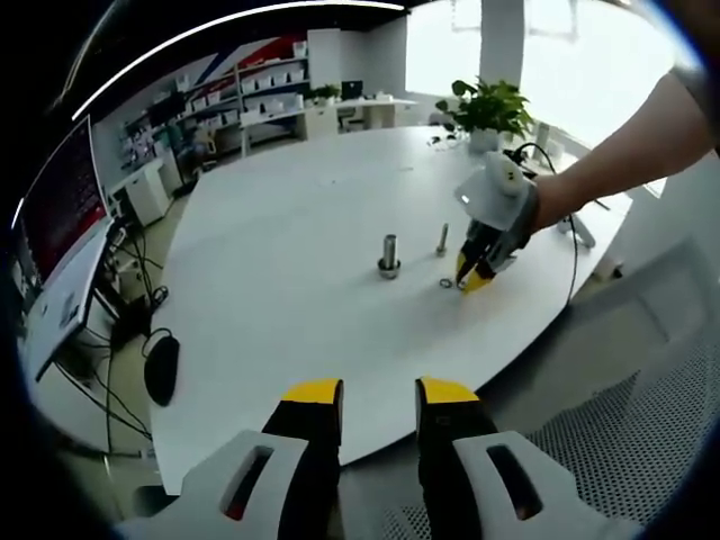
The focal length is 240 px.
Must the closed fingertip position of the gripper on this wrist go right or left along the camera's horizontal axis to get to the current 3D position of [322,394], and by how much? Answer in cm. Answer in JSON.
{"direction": "left", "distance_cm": 2.0}

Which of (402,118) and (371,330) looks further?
(402,118)

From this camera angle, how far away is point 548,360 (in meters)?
0.256

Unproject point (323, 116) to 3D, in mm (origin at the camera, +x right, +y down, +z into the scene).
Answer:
(-649, -2002, 2492)

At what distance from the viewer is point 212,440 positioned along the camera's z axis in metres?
0.185

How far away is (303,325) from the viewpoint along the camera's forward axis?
0.309m

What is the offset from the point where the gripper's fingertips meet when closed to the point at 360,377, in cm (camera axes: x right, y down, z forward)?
(-1.4, 6.9, 13.5)

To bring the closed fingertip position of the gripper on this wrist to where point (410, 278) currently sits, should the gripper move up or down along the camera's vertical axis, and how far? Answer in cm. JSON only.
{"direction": "up", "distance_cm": 4.5}

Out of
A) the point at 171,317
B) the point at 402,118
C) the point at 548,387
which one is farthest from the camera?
the point at 402,118

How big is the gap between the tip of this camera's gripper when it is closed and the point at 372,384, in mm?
150

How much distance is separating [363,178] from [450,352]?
20.83 inches

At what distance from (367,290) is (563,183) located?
0.307 m

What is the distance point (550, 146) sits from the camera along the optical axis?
40.09 inches

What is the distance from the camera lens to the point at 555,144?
3.317ft

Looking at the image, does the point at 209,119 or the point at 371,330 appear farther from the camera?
the point at 209,119

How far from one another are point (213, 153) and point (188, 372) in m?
5.030

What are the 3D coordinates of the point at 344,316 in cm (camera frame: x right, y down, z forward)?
(-4.1, 5.7, 31.9)

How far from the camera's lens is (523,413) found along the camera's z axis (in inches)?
8.33

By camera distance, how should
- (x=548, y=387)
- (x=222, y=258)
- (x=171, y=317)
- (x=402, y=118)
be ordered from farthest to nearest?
(x=402, y=118)
(x=222, y=258)
(x=171, y=317)
(x=548, y=387)

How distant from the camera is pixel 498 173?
7.23 inches

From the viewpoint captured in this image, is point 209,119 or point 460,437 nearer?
point 460,437

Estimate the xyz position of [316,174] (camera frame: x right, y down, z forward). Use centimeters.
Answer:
(-17.6, -30.3, 66.7)

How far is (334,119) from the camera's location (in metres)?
2.580

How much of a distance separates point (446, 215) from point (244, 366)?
0.473 metres

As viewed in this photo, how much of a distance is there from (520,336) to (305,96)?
3.813 m

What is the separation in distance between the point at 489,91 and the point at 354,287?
0.948 meters

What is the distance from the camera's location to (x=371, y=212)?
50.5cm
